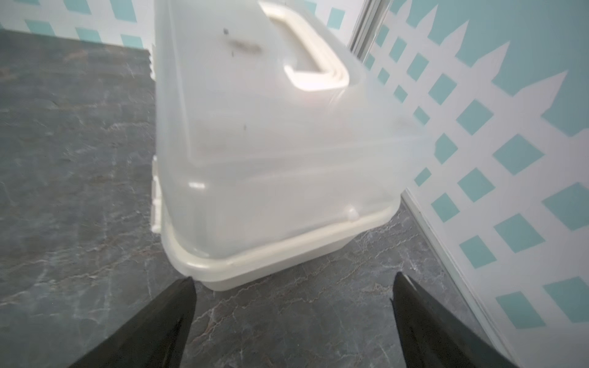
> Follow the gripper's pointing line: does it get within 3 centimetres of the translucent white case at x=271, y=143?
Nope
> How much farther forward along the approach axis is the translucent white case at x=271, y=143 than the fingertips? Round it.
Still 2 centimetres.
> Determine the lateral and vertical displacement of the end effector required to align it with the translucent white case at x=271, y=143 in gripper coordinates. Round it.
It's 1 centimetre to the left and 6 centimetres up.
